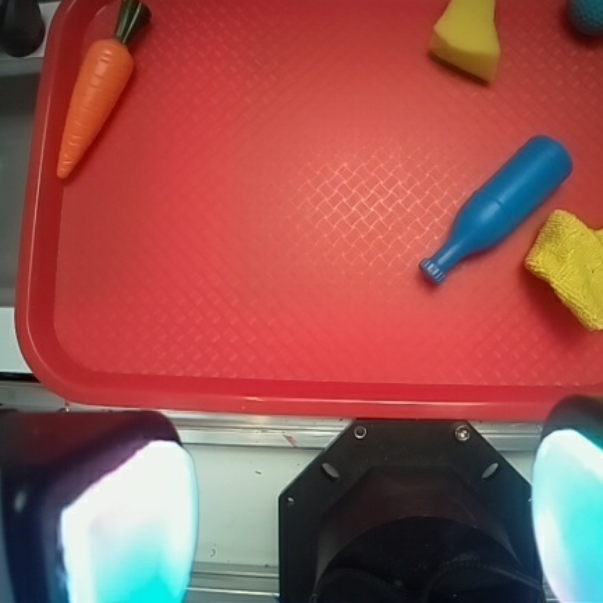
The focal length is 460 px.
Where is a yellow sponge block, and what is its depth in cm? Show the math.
Position in the image: (467, 27)
Edges: (439, 18), (497, 33)
Size in the image = √((497 - 439)² + (33 - 18)²) = 60 px
True size ≈ 3.9 cm
Depth = focal length × true size / size in the image = 460 × 3.9 / 60 = 29.9 cm
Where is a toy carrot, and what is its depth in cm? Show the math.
Position in the image: (96, 105)
Edges: (76, 80), (119, 97)
Size in the image = √((119 - 76)² + (97 - 80)²) = 46 px
True size ≈ 3.3 cm
Depth = focal length × true size / size in the image = 460 × 3.3 / 46 = 33.0 cm
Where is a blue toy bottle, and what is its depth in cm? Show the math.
Position in the image: (499, 208)
Edges: (427, 276), (563, 145)
Size in the image = √((563 - 427)² + (276 - 145)²) = 189 px
True size ≈ 11.6 cm
Depth = focal length × true size / size in the image = 460 × 11.6 / 189 = 28.2 cm
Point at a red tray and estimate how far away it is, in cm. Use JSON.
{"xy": [268, 297], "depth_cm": 30.6}
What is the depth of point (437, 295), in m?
0.301
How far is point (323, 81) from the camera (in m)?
0.320
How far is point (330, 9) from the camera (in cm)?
32.6
